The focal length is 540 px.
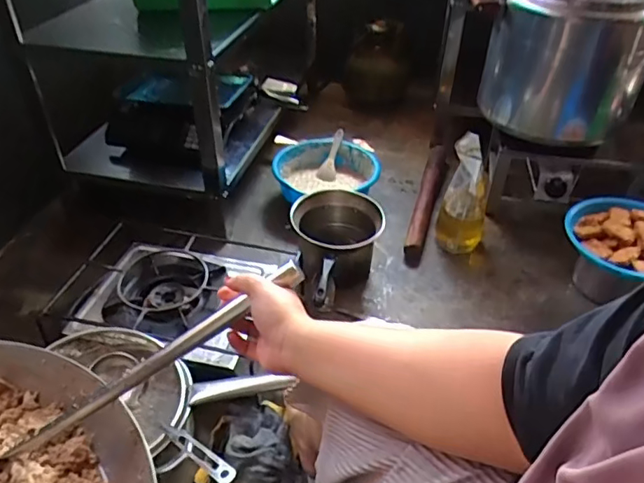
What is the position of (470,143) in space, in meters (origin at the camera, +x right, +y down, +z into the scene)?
(0.367, -0.243, 1.323)

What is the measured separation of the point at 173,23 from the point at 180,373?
693 millimetres

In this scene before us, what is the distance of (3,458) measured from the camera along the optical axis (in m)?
0.615

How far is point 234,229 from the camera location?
133.8 centimetres

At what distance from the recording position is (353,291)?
1229mm

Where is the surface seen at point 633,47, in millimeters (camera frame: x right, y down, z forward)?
(736, -458, 1264)

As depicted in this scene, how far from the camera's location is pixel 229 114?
4.711ft

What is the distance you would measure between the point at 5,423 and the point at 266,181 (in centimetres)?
104.2

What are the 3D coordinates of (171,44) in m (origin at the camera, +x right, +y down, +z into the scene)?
(-0.310, -0.407, 1.106)

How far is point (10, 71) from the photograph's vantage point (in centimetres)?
117.4

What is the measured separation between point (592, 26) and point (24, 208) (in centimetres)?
145.2

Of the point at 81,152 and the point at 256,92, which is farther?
the point at 256,92

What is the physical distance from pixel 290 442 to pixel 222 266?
376 mm

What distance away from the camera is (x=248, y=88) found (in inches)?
61.48

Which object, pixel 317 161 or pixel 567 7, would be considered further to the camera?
pixel 317 161

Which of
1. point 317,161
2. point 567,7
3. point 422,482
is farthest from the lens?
point 317,161

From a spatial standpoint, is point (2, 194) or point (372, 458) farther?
point (2, 194)

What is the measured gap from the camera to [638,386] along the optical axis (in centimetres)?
23.3

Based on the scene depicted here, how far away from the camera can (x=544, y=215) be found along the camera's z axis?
1.373 metres

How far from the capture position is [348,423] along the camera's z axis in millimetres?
501

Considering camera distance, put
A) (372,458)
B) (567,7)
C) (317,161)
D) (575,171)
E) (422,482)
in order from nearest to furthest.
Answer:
(422,482), (372,458), (567,7), (575,171), (317,161)

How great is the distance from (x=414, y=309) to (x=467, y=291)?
0.138 m

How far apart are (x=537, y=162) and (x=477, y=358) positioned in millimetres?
1105
